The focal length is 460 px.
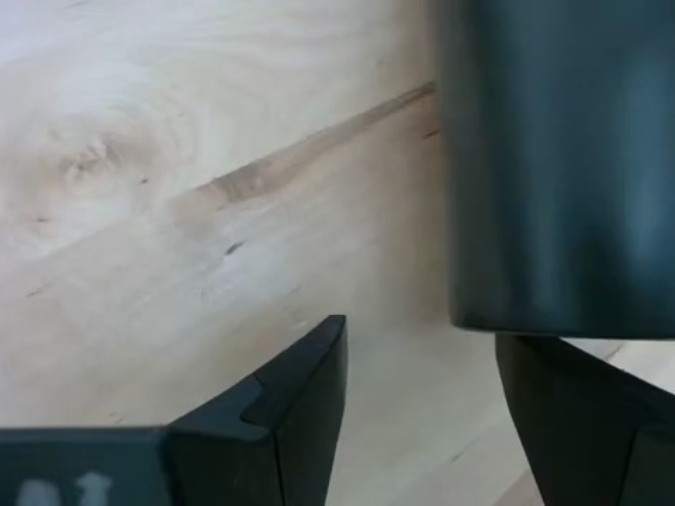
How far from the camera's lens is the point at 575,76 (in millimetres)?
74

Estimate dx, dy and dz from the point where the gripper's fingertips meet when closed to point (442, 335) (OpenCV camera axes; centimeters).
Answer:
(0.7, 0.1, 0.7)

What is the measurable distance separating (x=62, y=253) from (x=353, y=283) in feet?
0.211

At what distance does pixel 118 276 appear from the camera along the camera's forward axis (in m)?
0.104

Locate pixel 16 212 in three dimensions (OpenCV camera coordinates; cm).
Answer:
(-6.8, -0.8, 10.3)

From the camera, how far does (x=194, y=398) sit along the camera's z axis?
0.337ft

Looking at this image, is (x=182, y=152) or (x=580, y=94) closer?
(x=580, y=94)

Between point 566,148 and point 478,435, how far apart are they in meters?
0.074

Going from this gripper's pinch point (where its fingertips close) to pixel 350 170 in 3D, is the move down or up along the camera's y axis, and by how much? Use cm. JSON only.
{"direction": "up", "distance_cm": 4.1}

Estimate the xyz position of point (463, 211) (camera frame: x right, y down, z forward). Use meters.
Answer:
(0.026, -0.009, 0.093)

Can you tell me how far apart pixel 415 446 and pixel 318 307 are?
4.1 centimetres

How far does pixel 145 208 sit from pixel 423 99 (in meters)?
0.077

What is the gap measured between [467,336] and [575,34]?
7.3 centimetres

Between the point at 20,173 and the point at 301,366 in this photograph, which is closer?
the point at 301,366

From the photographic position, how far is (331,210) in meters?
0.115

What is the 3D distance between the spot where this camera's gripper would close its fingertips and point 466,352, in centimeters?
1.6

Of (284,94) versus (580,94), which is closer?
(580,94)

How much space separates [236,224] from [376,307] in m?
0.039

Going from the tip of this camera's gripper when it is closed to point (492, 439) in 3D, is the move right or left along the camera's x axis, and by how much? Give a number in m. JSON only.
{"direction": "right", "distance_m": 0.020}

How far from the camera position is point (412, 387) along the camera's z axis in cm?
11.1

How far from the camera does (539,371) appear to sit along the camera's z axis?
0.262 ft

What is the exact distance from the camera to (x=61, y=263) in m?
0.103

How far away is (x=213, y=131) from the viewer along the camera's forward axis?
11.3cm

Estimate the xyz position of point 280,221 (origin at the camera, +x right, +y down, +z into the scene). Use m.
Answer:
(-0.014, -0.008, 0.112)

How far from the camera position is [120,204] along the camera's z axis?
0.350ft
